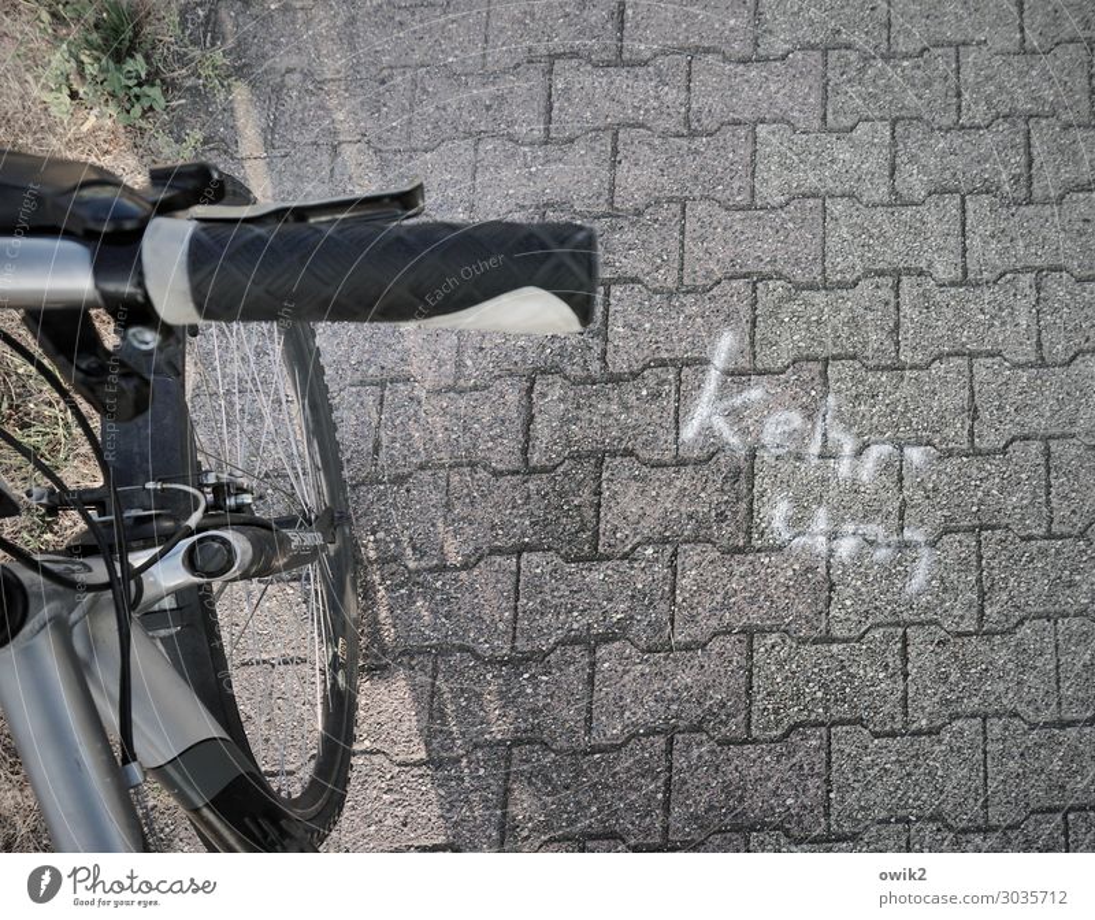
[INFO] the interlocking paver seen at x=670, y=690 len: 0.6 feet
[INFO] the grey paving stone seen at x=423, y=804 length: 0.7 feet
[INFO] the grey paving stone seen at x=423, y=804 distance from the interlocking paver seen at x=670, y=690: 1.1 feet
